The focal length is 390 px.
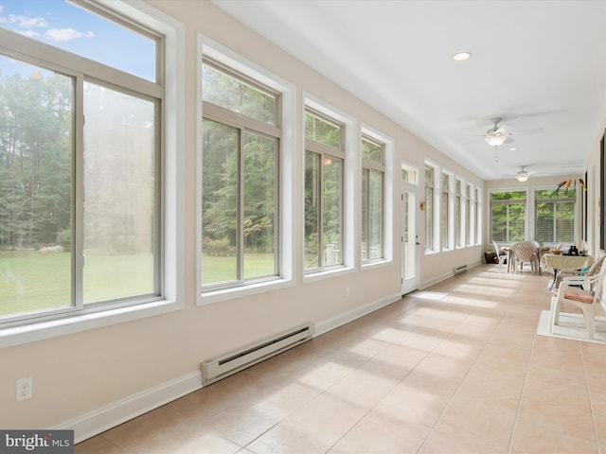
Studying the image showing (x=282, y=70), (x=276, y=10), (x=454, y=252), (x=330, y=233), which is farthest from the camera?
(x=454, y=252)

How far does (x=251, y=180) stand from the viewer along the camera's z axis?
3.78 meters

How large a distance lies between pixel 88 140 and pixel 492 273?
10.7 meters

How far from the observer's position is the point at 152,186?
290cm

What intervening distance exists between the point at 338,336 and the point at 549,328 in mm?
2609

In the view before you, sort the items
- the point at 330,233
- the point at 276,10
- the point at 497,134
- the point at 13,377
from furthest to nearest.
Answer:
the point at 497,134, the point at 330,233, the point at 276,10, the point at 13,377

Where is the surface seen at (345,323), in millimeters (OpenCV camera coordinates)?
(549, 1251, 5016)

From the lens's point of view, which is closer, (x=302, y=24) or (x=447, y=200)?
(x=302, y=24)

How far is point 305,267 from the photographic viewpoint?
14.8ft

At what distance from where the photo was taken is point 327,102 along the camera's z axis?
4719 millimetres

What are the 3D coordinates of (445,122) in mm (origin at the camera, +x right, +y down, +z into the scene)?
(2478, -1819, 6699)

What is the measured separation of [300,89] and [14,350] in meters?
3.43

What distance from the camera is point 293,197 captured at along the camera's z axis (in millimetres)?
4098

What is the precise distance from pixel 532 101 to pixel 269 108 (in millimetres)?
4056

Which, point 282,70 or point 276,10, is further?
point 282,70

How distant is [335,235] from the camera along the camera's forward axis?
5238 millimetres

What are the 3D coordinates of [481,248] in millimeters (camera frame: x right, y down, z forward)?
(6309, 753, 13617)

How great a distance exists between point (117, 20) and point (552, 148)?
933 cm

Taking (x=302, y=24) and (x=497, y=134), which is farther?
(x=497, y=134)

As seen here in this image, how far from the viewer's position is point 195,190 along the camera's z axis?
9.89 ft

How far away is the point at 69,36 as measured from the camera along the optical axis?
2422mm

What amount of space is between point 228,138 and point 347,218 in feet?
7.69

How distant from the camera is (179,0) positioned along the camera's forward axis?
9.42ft
